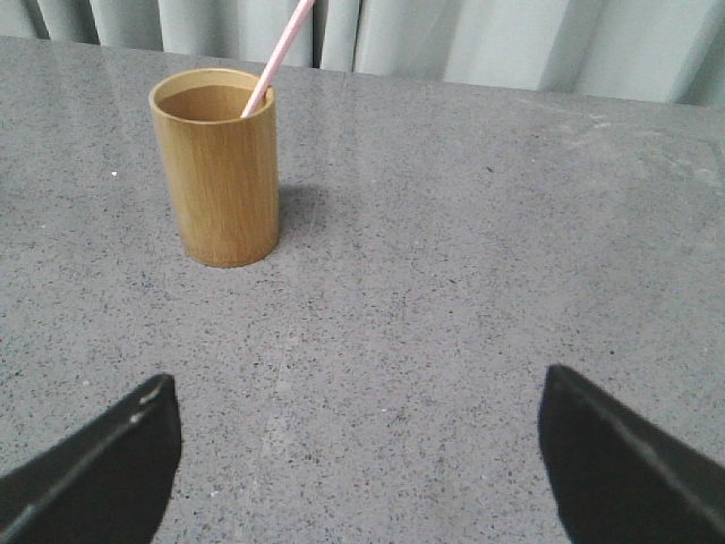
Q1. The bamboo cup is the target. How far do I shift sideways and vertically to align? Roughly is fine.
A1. Left by 0.10 metres and up by 0.01 metres

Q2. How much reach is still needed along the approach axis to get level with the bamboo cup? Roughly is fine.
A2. 0.27 metres

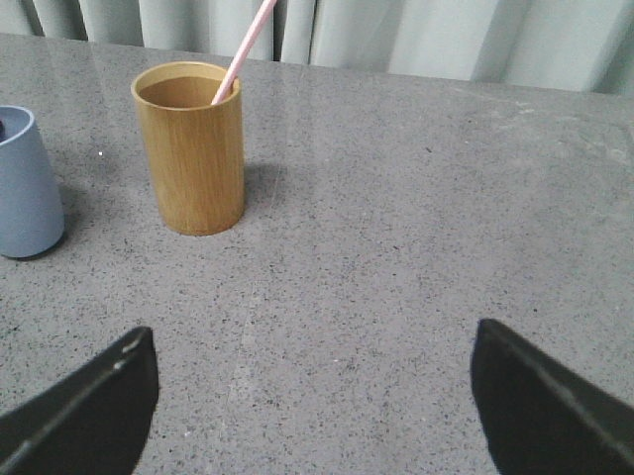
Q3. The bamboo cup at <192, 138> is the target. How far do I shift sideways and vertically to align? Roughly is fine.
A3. Left by 0.10 metres and up by 0.00 metres

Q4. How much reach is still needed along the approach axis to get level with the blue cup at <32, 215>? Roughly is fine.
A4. 0.25 metres

